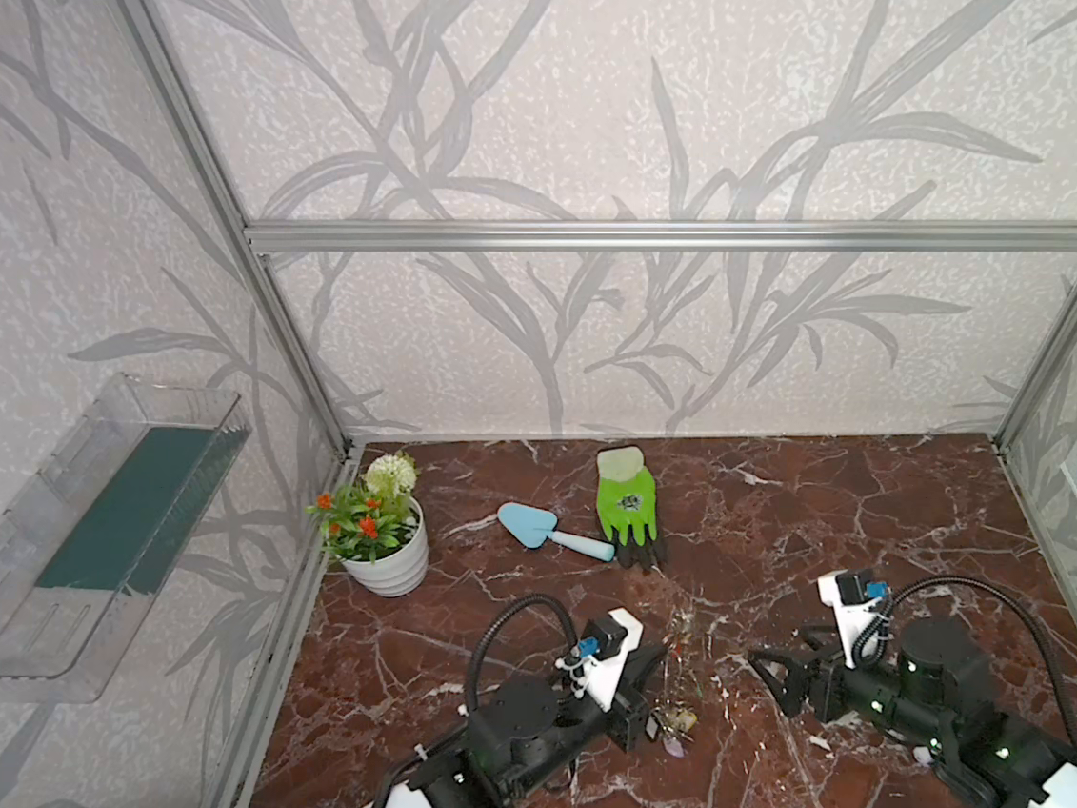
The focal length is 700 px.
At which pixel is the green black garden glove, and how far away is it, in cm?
(627, 487), 115.3 cm
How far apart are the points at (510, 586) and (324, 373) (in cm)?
48.2
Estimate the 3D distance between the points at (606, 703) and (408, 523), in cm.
48.7
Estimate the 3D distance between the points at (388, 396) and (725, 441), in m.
0.587
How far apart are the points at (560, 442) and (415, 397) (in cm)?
25.7
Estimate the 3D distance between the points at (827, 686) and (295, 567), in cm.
86.4
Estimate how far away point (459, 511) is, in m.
1.143
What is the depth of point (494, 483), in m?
1.172
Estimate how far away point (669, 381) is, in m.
1.186
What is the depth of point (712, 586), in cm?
104.4
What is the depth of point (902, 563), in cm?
107.4
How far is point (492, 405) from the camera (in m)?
1.217
